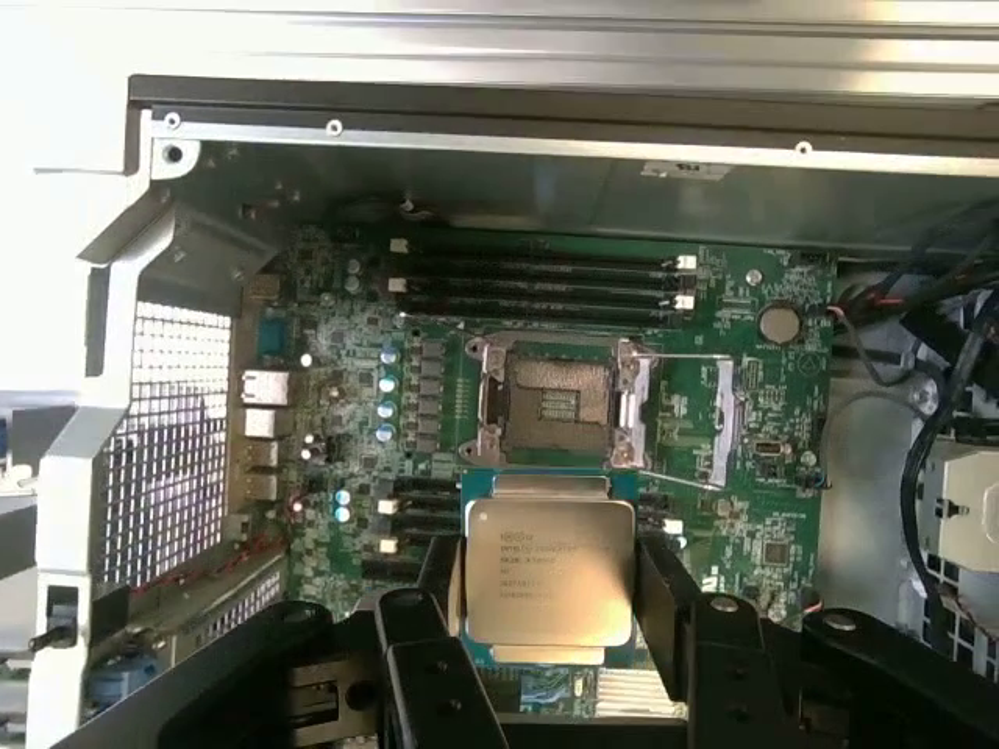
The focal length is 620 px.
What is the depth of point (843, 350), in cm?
34.1
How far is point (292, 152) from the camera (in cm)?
20.1
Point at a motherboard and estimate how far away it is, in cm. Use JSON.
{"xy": [445, 373], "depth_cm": 33.6}
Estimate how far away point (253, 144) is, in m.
0.190
